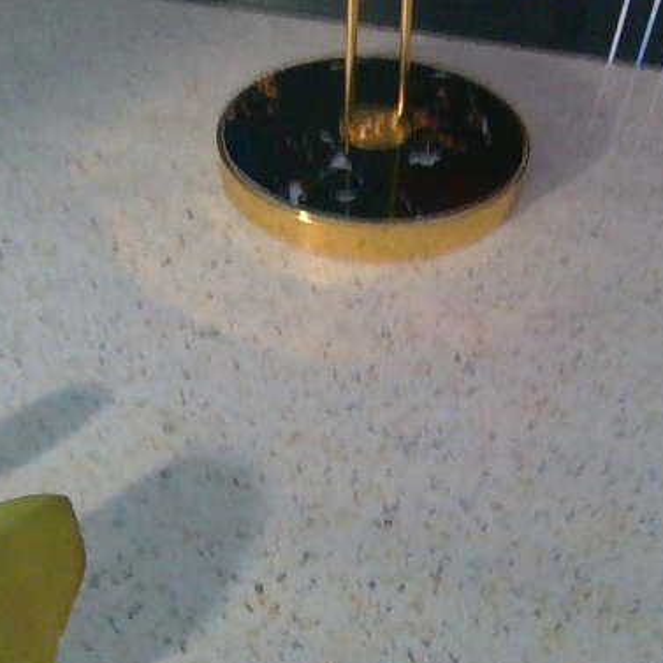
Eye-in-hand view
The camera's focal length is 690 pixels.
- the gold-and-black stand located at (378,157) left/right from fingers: 0.02m left
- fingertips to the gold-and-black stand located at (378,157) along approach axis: 0.25m
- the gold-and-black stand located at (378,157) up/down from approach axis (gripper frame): 0.02m down
